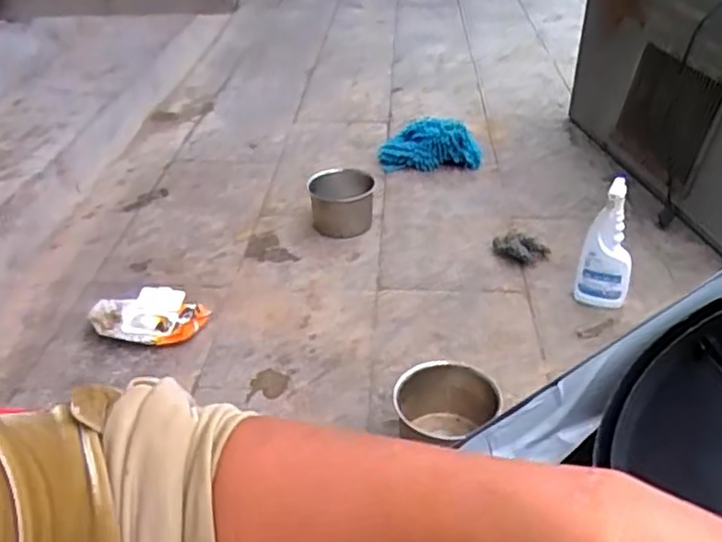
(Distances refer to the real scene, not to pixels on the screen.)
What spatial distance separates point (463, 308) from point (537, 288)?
0.220 meters

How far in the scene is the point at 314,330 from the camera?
1.266 metres

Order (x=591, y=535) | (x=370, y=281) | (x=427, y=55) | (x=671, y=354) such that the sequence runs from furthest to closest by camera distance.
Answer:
(x=427, y=55) → (x=370, y=281) → (x=671, y=354) → (x=591, y=535)

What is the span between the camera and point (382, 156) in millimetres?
1877

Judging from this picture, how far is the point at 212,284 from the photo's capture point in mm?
1384

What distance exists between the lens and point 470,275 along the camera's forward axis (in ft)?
4.763

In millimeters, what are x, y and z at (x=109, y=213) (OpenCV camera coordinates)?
(-600, -137, 1665)

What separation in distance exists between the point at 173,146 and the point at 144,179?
9.39 inches

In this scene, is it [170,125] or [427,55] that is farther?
[427,55]

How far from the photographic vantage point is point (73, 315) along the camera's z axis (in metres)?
1.339

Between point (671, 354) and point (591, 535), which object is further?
point (671, 354)

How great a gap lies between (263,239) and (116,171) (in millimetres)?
530

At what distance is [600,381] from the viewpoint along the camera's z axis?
0.401 m

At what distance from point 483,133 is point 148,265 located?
44.74 inches

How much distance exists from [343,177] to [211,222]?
0.322 m

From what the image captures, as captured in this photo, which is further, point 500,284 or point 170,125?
point 170,125

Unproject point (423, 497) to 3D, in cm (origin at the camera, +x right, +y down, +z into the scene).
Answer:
(2.0, 7.4, 22.7)

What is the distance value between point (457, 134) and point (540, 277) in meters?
0.545

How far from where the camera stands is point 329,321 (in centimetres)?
128.6

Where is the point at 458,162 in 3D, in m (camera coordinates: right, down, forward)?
(0.262, -0.292, 1.886)

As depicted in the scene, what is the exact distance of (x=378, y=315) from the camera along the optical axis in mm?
1302

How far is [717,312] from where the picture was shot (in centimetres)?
37.1

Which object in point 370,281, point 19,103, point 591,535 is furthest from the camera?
point 19,103
